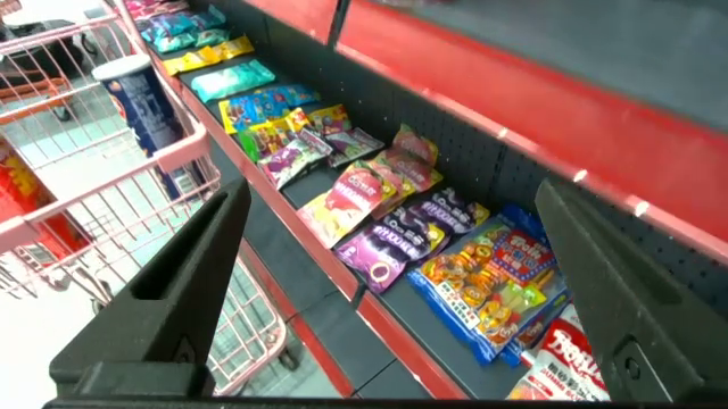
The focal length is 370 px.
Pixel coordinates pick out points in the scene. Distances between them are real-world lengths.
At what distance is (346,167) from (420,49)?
575mm

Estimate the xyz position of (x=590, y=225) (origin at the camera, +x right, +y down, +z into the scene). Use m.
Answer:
(0.062, 0.006, 0.104)

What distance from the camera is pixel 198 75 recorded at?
3.666ft

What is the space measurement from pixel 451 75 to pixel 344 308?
870mm

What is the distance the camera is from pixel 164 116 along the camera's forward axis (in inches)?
19.28

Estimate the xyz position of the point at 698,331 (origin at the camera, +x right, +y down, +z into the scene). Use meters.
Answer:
(0.063, 0.024, 0.071)

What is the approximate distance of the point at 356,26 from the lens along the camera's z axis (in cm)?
26.1

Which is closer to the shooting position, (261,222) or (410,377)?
(410,377)

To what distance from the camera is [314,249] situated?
665 millimetres

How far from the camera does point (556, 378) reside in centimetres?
45.6

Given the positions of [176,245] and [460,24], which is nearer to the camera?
[176,245]

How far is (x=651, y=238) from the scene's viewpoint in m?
0.495

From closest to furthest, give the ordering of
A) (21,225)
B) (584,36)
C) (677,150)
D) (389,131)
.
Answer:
(677,150) < (584,36) < (21,225) < (389,131)

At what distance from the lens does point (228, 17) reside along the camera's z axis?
135.4cm

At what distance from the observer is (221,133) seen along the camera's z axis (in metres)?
0.910

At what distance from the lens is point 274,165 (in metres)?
0.776

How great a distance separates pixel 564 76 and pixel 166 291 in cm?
18.7

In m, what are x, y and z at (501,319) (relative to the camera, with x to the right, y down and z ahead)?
(0.181, 0.153, 0.500)

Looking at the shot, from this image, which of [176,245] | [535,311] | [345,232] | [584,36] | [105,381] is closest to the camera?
[105,381]

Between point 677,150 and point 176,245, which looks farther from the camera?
point 677,150

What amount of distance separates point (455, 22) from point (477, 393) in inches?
17.11

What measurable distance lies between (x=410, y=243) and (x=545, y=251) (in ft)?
0.676

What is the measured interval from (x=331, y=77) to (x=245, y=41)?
48.5cm
